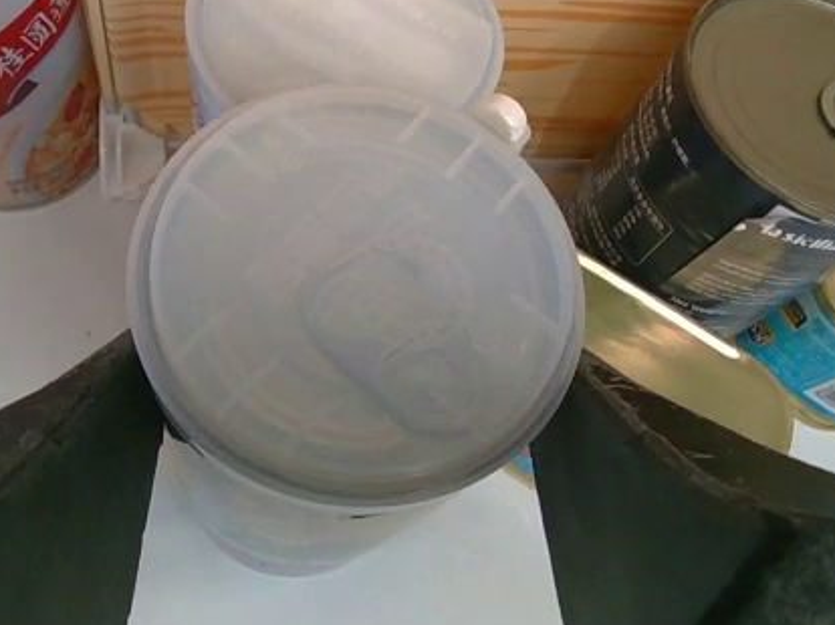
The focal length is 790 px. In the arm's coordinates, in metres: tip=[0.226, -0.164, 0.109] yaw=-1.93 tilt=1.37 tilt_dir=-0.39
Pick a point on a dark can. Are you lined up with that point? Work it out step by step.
Dark can: at (771, 158)
Going straight down, the gripper lands at: (343, 347)
Error right in the image ~ 0.100 m
Error up in the image ~ 0.050 m
Image right, in the arm's axes = (cos(yaw), sin(yaw)) = (cos(-1.93), sin(-1.93)) = (-0.352, -0.936)
Image up, in the arm's axes = (-sin(yaw), cos(yaw)) = (0.936, -0.352)
Move = error right * image right + error up * image up = 0.100 * (-0.352, -0.936) + 0.050 * (0.936, -0.352) = (0.012, -0.111) m
New position = tip + move = (0.226, -0.164) + (0.012, -0.111) = (0.238, -0.275) m
Length of the move = sqrt(0.012**2 + (-0.111)**2) = 0.112 m
Lined up (within 0.02 m)? 0.112 >= 0.02, so no
